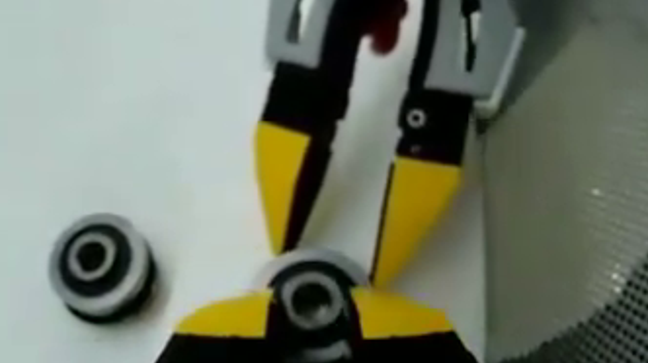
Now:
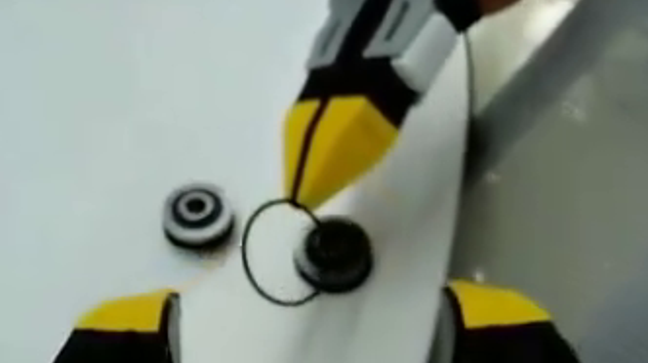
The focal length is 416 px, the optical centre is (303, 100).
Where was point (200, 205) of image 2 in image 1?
[98, 254]
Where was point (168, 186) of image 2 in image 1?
[66, 220]
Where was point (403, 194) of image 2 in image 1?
hidden
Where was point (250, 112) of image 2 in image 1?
[167, 90]
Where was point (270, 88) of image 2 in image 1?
[192, 53]
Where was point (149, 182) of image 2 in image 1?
[42, 218]
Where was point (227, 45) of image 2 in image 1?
[136, 8]
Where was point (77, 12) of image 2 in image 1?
out of view
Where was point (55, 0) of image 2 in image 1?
out of view
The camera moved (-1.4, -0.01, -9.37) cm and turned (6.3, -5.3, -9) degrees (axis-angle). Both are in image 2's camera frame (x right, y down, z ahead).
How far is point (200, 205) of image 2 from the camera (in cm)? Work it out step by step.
Same point in image 1: (98, 254)
Lens distortion: too large to triangulate
Depth by eye ≈ 23.2 cm
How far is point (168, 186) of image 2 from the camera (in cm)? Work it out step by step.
Same point in image 1: (66, 220)
Lens distortion: too large to triangulate
Depth by eye ≈ 26.2 cm
